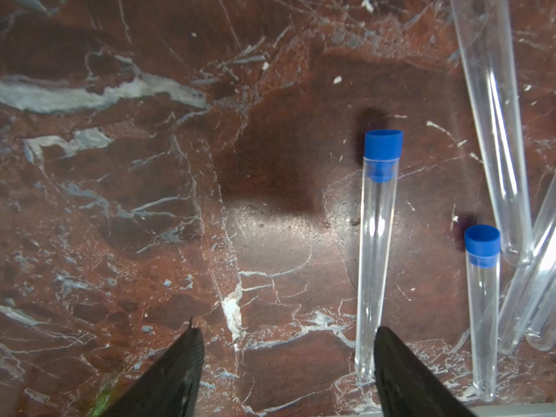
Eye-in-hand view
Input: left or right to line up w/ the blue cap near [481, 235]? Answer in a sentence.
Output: The lateral correction needed for the blue cap near [481, 235] is to the right.
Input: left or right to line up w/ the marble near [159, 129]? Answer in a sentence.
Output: The lateral correction needed for the marble near [159, 129] is to the left.
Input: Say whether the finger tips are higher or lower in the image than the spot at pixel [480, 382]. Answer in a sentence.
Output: The finger tips are higher in the image.
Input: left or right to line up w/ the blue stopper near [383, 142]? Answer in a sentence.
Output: The lateral correction needed for the blue stopper near [383, 142] is to the right.
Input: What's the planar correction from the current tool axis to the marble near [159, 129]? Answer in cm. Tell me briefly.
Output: It's 5.5 centimetres to the left and 7.1 centimetres up.
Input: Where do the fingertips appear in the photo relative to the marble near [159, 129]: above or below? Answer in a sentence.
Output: In the photo, the fingertips are below the marble near [159, 129].
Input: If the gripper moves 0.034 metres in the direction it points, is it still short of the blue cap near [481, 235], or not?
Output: yes
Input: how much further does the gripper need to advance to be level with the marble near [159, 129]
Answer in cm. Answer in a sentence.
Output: Depth-wise, along the approach, the marble near [159, 129] lies in front of the fingers by 4.2 centimetres.
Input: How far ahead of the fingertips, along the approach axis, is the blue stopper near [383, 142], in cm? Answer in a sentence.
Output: The along-axis distance from the fingertips to the blue stopper near [383, 142] works out to 3.6 centimetres.
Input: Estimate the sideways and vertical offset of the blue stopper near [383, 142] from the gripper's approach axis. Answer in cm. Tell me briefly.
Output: Move 4.0 centimetres to the right and 6.7 centimetres up.
